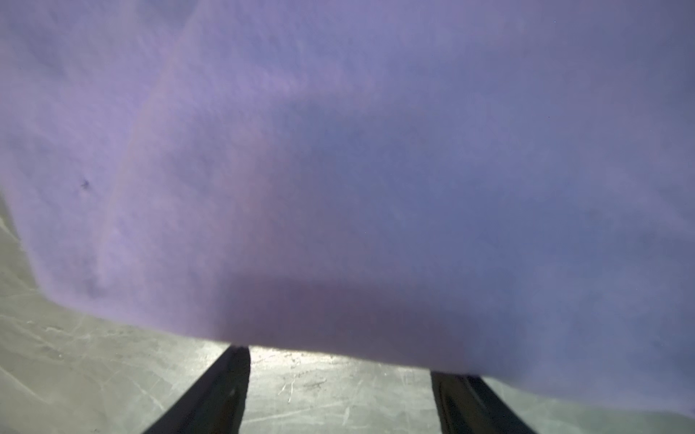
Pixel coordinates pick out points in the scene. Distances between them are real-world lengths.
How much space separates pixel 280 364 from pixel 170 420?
0.281 ft

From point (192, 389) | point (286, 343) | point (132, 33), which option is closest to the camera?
point (192, 389)

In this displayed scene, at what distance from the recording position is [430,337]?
118mm

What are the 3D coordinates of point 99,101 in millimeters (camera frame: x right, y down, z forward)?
(-98, -41, 99)

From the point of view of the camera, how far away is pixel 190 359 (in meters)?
0.14

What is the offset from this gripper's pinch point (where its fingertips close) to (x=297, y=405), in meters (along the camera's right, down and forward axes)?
(-0.023, 0.056, 0.046)

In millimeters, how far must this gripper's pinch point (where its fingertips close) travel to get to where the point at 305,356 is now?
53

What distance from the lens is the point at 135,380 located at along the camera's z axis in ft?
0.46

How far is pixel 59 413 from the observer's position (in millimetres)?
145

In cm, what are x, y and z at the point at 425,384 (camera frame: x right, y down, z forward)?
(4.8, 9.2, 13.7)

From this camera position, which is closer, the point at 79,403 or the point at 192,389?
the point at 192,389

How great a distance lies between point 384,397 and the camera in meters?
0.14

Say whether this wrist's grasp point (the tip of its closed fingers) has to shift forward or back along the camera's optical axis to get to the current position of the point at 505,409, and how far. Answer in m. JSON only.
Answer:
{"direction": "back", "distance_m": 0.034}

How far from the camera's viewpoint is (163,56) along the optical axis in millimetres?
95

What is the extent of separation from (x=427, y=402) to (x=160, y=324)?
152 mm

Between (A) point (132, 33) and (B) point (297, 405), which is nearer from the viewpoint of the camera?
(A) point (132, 33)

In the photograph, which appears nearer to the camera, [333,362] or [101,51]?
[101,51]

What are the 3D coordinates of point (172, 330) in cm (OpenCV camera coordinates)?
(-8.7, 5.9, 12.8)

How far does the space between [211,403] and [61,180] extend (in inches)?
4.54

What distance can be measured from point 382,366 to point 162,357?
125 mm

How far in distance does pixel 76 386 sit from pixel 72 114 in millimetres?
147

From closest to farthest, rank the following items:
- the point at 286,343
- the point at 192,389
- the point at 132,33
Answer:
the point at 192,389 → the point at 132,33 → the point at 286,343

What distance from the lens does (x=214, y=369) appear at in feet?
0.25

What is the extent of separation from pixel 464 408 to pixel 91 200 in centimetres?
16.6

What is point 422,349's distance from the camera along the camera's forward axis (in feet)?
0.39

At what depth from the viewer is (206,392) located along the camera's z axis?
67 millimetres

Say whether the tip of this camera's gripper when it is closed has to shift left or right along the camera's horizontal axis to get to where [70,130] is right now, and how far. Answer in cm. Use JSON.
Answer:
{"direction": "left", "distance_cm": 11.1}
